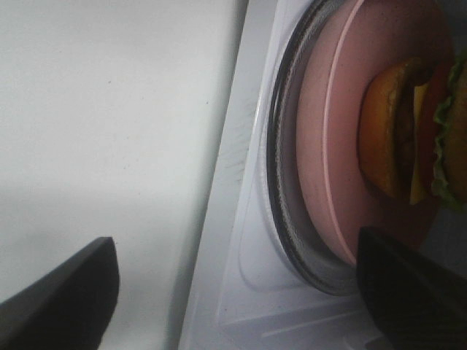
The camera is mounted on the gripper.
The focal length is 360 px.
1. Is the burger at (x=398, y=138) left or right of the gripper, and by how much? Use millimetres. Just the number. Count right as positive.
111
2. Would the burger at (x=398, y=138) remain out ahead of the end effector after it moves 200 mm forward?
no
